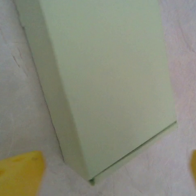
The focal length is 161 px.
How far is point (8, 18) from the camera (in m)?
0.107
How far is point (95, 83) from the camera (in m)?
0.096
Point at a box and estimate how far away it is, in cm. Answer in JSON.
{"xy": [108, 81], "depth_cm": 10.2}
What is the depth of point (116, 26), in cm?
10.5
